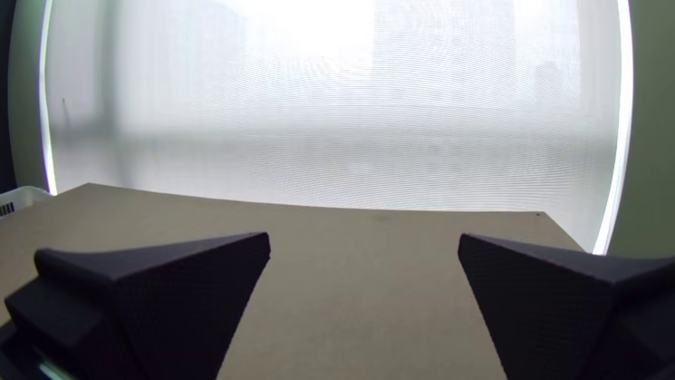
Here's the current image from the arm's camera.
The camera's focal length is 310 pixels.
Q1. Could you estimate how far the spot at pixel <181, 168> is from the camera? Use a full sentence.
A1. The estimated depth of the spot at pixel <181, 168> from the camera is 73.3 centimeters.

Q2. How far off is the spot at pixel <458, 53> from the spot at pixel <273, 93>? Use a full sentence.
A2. The spot at pixel <458, 53> lies at a distance from the spot at pixel <273, 93> of about 39.1 centimeters.

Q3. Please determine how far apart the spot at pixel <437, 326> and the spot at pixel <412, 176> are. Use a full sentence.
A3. A straight line from the spot at pixel <437, 326> to the spot at pixel <412, 176> would be 40.5 centimeters long.

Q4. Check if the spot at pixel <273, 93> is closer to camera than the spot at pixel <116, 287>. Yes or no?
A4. no

